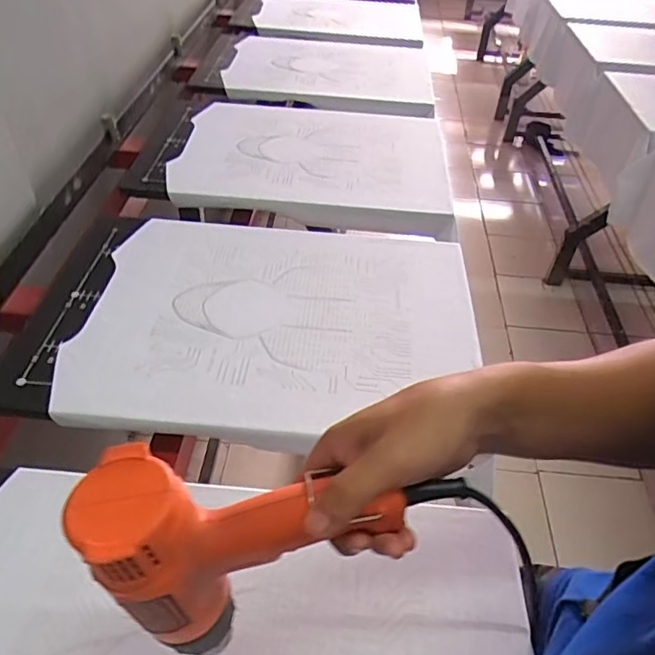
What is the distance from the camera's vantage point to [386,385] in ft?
2.252

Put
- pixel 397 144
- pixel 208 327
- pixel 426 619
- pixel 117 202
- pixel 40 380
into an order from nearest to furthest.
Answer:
pixel 426 619
pixel 40 380
pixel 208 327
pixel 117 202
pixel 397 144

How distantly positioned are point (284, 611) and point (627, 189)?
129.9 centimetres

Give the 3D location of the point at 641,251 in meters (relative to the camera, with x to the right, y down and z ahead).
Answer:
(0.774, -0.188, 1.317)

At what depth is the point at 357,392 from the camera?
2.193ft

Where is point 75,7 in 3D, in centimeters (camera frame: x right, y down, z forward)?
(-60.4, -76.8, 129.5)

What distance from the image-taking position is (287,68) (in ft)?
4.939

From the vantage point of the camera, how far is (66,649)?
17.62 inches

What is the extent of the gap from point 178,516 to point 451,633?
31.3 centimetres

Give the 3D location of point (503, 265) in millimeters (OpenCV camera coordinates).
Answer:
(819, -288, 2494)

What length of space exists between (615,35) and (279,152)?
1.806 metres

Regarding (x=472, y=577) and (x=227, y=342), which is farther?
(x=227, y=342)

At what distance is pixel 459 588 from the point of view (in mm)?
498

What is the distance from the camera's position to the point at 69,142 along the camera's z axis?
4.509ft

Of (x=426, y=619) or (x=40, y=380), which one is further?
(x=40, y=380)

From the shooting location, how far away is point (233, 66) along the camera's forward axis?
156.0 centimetres

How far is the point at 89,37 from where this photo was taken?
1.386 m

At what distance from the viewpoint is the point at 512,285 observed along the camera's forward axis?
2.461m

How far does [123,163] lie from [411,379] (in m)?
0.806

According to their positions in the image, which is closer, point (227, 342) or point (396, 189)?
point (227, 342)

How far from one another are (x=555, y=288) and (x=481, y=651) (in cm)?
218.5

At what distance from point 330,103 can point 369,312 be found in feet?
2.744

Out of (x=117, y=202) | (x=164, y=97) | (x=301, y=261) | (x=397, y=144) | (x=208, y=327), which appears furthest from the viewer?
(x=164, y=97)
